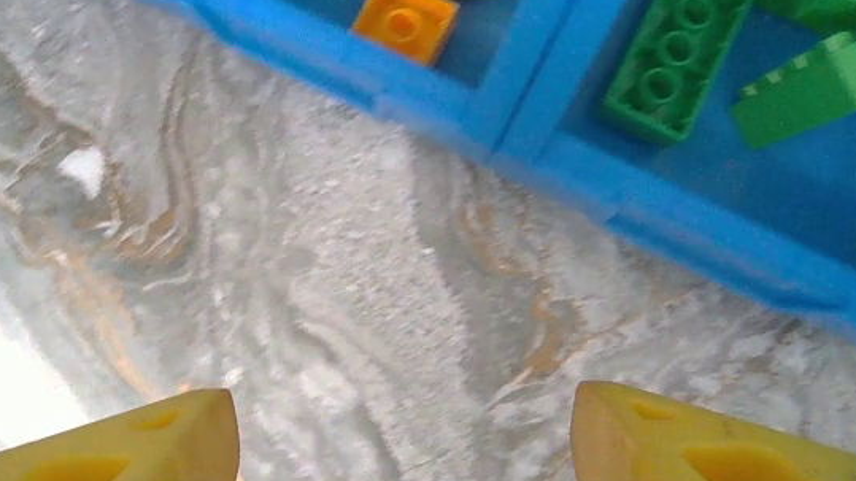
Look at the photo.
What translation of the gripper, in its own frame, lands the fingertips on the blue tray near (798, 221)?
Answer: Right by 6.0 in, down by 1.7 in, forward by 5.4 in.
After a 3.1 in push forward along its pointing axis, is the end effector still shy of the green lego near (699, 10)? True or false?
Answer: True.
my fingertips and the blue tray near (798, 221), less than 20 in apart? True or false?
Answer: True.
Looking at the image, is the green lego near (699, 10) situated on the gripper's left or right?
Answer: right
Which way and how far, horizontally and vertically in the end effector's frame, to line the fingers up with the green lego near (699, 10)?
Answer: Right by 4.4 in, up by 1.2 in.
